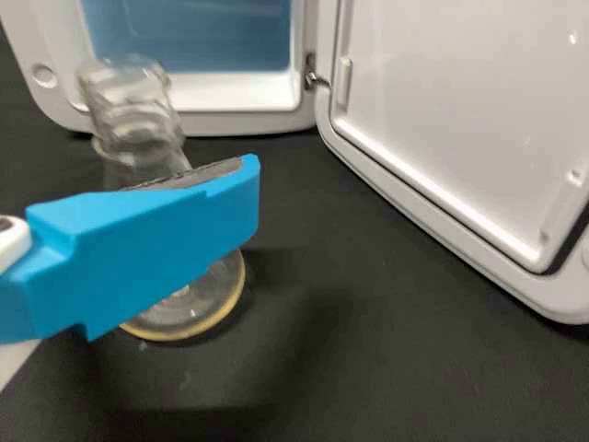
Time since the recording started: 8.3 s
what depth is the worktop at (369, 350) at Answer: 8.7 in
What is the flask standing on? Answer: A black surface
Check whether the distance from the camera to the surface at (86, 425) exceeds 3 in. Answer: yes
Who is nearer to the camera, the surface at (278, 401) or the surface at (427, 53)? Answer: the surface at (278, 401)
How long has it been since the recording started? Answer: 8.3 s
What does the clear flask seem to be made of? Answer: Clear glass or plastic
Compute the depth of the surface at (52, 88) in camera coordinates. Answer: 13.8 in
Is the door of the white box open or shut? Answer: Open
